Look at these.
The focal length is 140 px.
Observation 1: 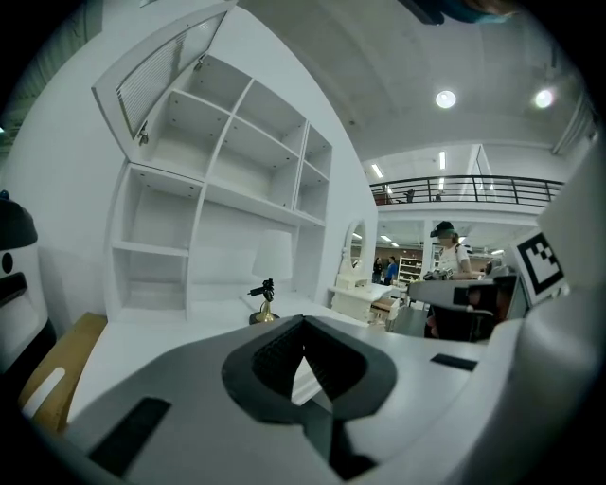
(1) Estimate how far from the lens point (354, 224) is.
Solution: 1.69 meters
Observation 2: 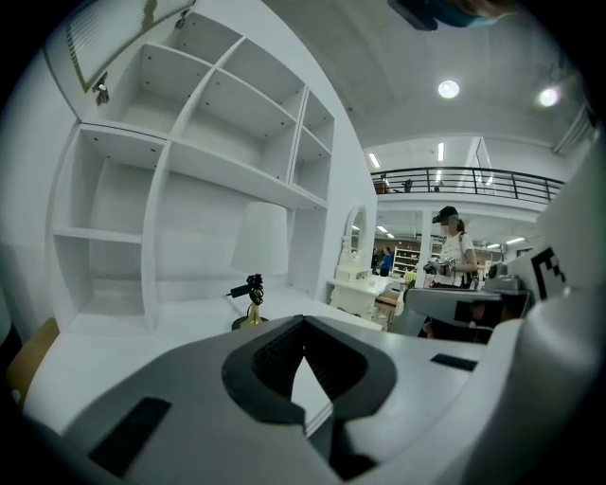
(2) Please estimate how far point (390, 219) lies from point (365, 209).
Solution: 4.10 meters
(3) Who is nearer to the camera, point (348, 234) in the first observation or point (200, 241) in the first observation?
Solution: point (200, 241) in the first observation
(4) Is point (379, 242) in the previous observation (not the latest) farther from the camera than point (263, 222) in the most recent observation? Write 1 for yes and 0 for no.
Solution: 1
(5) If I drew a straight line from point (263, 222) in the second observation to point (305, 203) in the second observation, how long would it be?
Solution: 0.44 meters
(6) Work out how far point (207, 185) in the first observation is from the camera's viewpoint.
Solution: 0.44 meters
